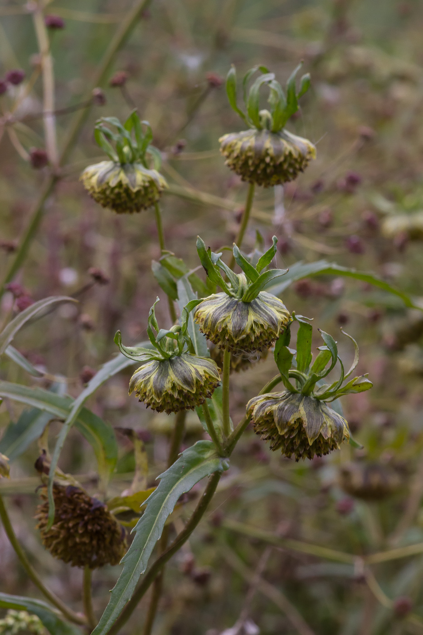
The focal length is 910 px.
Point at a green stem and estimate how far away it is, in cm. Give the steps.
Position in the image: (226, 393)
Edge pixels: (226, 350), (226, 437)
Apparent size = 437 - 350 = 87 px
True size ~ 1.7 cm
Depth = focal length * true size / apparent size = 910 * 1.7 / 87 = 17.8 cm
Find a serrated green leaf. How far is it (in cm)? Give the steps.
Position in the image: (333, 271)
Edge pixels: (274, 278), (420, 306)
Apparent size = sqrt((420 - 274)**2 + (306 - 278)**2) = 149 px
True size ~ 3.5 cm
Depth = focal length * true size / apparent size = 910 * 3.5 / 149 = 21.4 cm
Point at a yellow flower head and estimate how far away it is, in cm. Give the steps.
Position in the image: (266, 131)
Edge pixels: (264, 66), (269, 186)
Apparent size = sqrt((269 - 264)**2 + (186 - 66)**2) = 120 px
True size ~ 2.7 cm
Depth = focal length * true size / apparent size = 910 * 2.7 / 120 = 20.5 cm
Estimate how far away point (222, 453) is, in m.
0.179
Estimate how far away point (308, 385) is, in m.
0.172
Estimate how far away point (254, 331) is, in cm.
16.7
